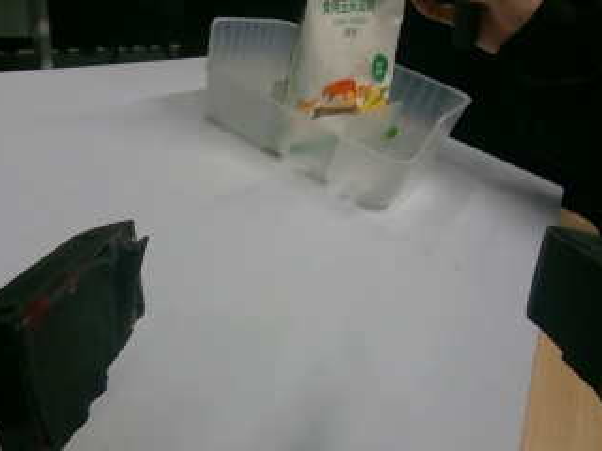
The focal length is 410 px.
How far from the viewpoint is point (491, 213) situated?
411 millimetres

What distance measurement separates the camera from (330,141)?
33.8 cm

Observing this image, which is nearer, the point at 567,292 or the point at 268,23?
the point at 567,292

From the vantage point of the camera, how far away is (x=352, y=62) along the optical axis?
36.2 cm

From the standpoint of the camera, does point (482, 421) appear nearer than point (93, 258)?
No

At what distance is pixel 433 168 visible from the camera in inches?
18.32

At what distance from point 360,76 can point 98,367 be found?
351mm

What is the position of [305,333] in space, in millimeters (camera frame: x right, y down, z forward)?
(2, 59, 222)

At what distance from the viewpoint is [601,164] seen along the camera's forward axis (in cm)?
40.7

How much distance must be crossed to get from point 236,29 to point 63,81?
0.587ft

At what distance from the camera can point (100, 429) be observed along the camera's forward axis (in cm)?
15.6

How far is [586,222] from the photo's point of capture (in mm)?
503

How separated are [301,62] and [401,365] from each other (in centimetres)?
25.5

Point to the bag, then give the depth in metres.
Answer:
(348, 57), 0.359 metres

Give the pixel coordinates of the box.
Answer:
(407, 149)

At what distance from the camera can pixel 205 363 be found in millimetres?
191

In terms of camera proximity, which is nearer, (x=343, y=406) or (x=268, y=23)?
(x=343, y=406)

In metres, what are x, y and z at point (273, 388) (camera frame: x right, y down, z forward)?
(-0.013, 0.076, 0.190)

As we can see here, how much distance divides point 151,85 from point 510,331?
41.8 centimetres
